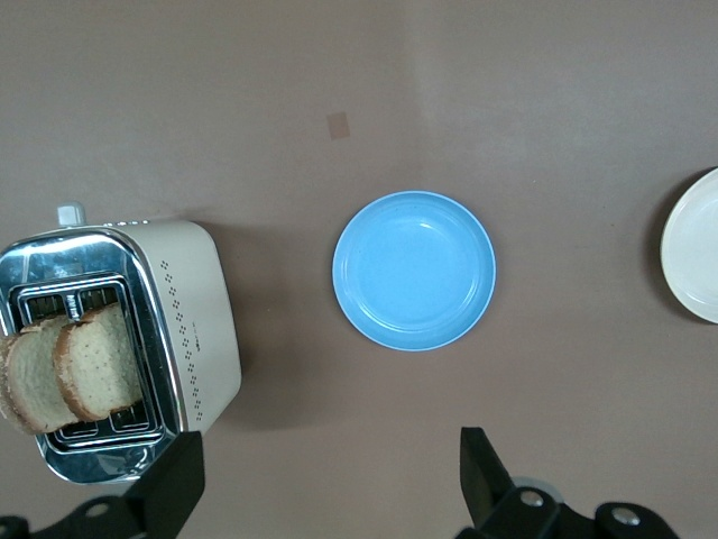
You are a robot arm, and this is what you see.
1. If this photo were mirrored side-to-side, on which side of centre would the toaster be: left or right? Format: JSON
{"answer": "right"}
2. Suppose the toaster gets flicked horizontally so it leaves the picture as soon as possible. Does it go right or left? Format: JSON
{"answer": "left"}
